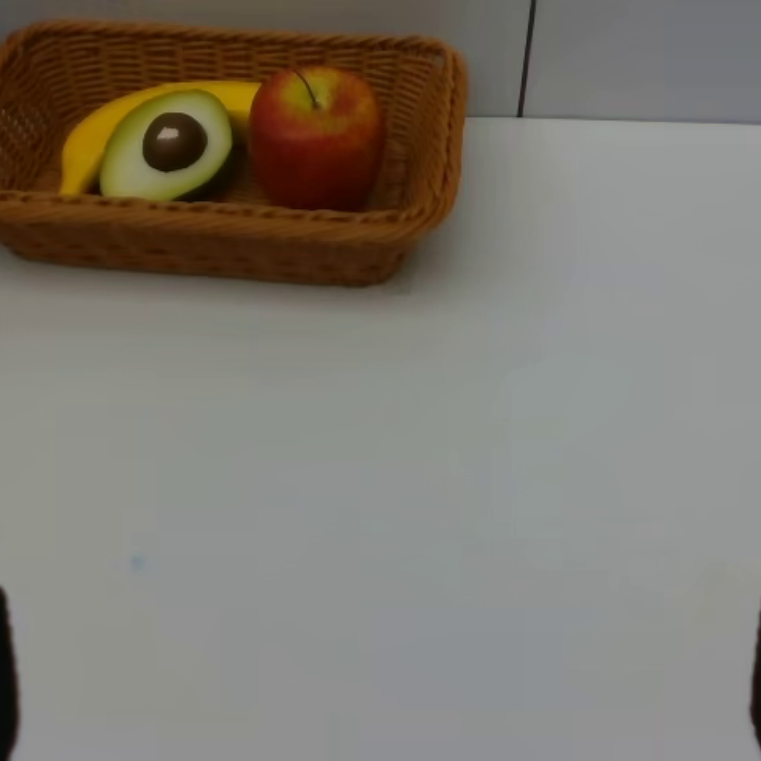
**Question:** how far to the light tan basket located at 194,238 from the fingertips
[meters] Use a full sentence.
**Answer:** The light tan basket sits 0.443 meters from the gripper's fingertips.

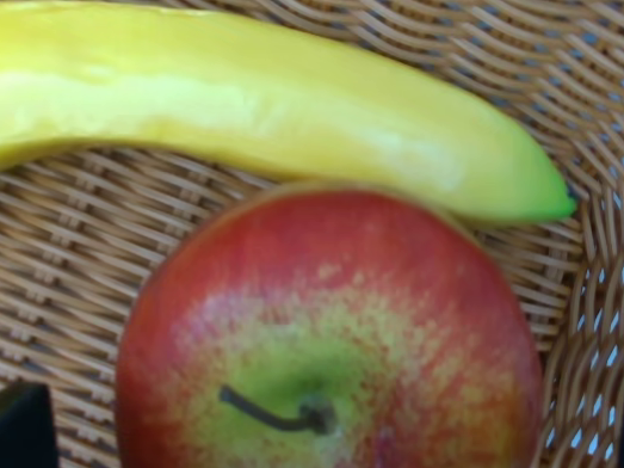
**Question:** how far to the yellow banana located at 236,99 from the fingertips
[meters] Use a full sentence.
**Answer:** The yellow banana located at 236,99 sits 0.070 meters from the gripper's fingertips.

